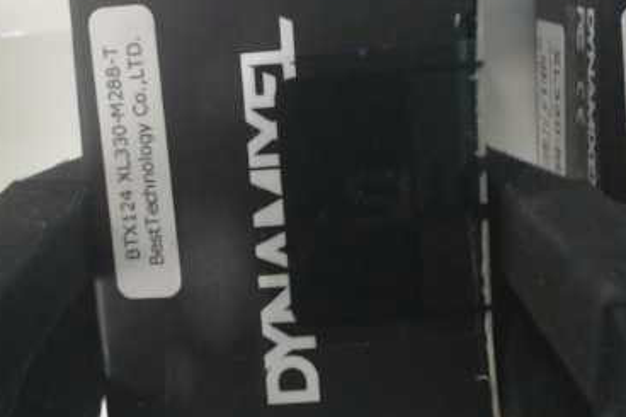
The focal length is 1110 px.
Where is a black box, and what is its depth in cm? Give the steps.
Location: (278, 111)
Opposite edges: (98, 220), (477, 190)
Size in pixels = sqrt((477 - 98)^2 + (220 - 190)^2) = 380 px
Physical size ≈ 4.5 cm
Depth = focal length * physical size / size in pixels = 1110 * 4.5 / 380 = 13.1 cm
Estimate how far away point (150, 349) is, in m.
0.14
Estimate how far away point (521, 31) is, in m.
0.19
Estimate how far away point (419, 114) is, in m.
0.13
